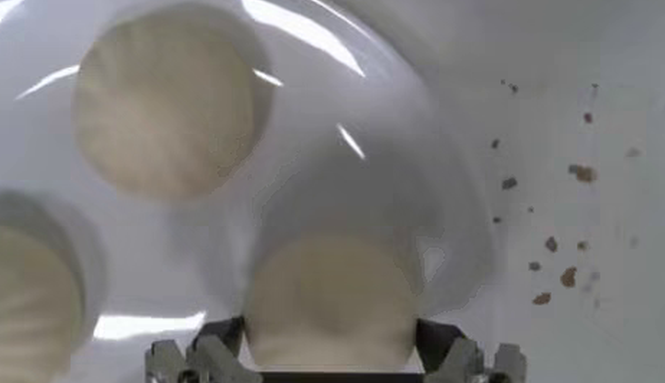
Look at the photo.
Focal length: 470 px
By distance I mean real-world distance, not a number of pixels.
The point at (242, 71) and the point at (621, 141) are 199 millimeters apart.
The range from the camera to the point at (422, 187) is 237 millimeters.
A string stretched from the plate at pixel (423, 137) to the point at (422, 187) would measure 25 millimeters.
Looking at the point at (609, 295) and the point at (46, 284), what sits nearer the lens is the point at (46, 284).
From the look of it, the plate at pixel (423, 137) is 236 millimeters from the camera.
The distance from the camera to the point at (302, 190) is 236 millimeters.
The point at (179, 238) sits 228 millimeters from the camera.
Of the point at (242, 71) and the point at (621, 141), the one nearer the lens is the point at (242, 71).
